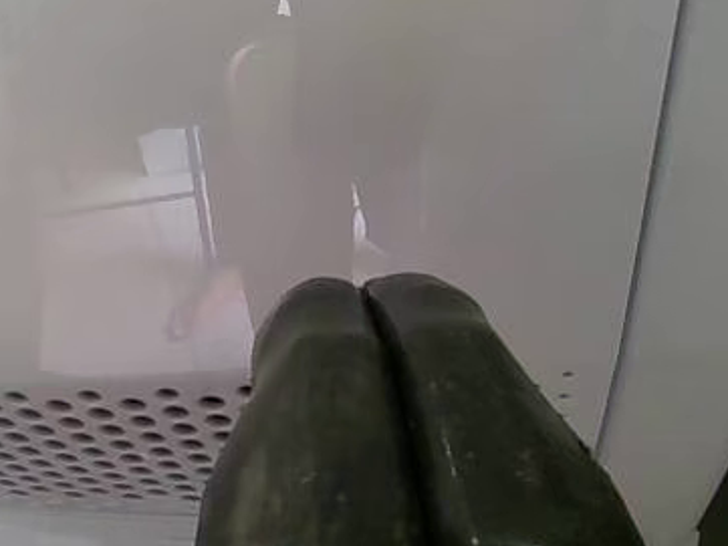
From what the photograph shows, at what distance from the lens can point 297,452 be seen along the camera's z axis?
0.198 feet

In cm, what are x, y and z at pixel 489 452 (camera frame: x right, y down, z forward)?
(0.9, 1.3, 6.2)

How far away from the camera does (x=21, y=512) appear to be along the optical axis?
0.752ft

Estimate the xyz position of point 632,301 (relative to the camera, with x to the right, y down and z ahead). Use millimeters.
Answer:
(45, 5, 146)

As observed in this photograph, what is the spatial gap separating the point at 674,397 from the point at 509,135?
7.5 cm

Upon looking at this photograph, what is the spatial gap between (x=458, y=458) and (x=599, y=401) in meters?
0.116

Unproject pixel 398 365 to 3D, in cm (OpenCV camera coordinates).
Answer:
(0.3, 0.8, 7.3)

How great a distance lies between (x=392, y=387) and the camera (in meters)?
0.070

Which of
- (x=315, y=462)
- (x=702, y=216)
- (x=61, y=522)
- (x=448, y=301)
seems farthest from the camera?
(x=61, y=522)

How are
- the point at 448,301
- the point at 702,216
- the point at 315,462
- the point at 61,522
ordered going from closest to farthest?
the point at 315,462 → the point at 448,301 → the point at 702,216 → the point at 61,522

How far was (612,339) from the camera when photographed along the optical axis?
156 millimetres

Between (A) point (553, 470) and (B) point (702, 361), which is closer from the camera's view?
(A) point (553, 470)

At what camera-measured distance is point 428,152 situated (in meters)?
0.125

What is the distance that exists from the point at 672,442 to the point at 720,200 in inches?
2.65

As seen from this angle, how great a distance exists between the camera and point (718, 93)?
119 mm

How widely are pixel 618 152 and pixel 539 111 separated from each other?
0.045 ft

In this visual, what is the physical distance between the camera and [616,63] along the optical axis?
0.115m

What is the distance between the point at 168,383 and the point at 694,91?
11.1 centimetres

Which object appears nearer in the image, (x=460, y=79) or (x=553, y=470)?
(x=553, y=470)

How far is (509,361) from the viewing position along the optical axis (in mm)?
74

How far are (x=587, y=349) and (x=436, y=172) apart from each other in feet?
0.172

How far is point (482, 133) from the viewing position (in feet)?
0.403

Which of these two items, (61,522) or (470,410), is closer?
(470,410)
